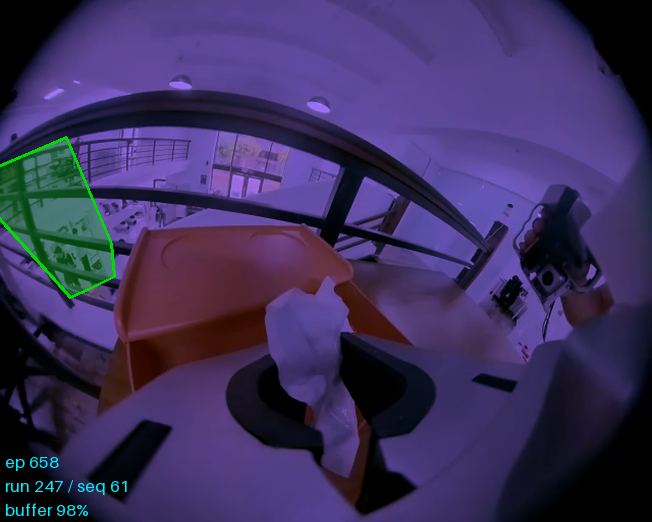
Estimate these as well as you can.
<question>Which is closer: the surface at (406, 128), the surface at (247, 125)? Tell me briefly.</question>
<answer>Pretty sure it's the surface at (247, 125).</answer>
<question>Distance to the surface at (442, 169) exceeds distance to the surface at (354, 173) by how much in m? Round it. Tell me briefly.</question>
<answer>About 3.3 metres further away.</answer>
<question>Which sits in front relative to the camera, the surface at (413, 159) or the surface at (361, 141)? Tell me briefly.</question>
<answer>The surface at (361, 141) sits closer.</answer>
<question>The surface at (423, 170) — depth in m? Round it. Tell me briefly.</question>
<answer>Around 3.7 metres.</answer>
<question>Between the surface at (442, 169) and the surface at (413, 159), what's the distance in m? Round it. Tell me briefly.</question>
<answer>My estimate is 1.2 metres.</answer>
